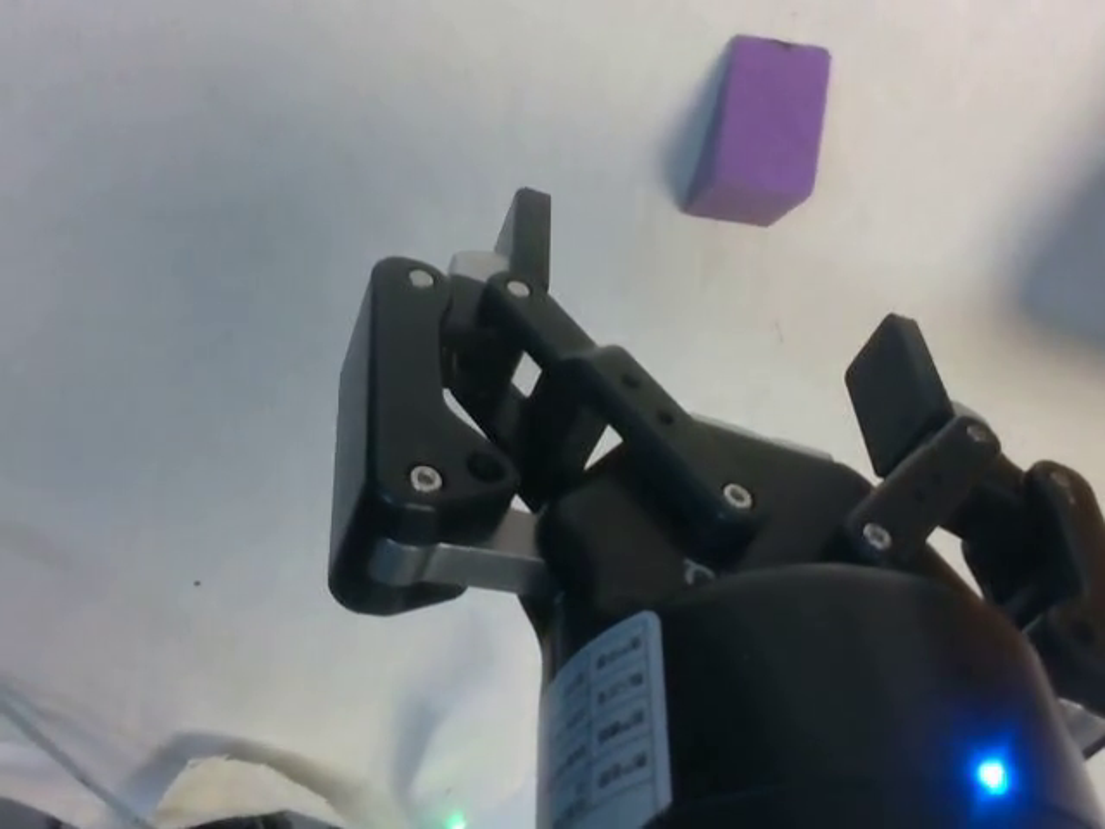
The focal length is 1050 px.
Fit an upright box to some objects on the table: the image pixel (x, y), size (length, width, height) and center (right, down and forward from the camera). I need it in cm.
- purple block: [758, 161]; [5.2, 3.1, 2.6]; [6.0, -7.8, 30.9] cm

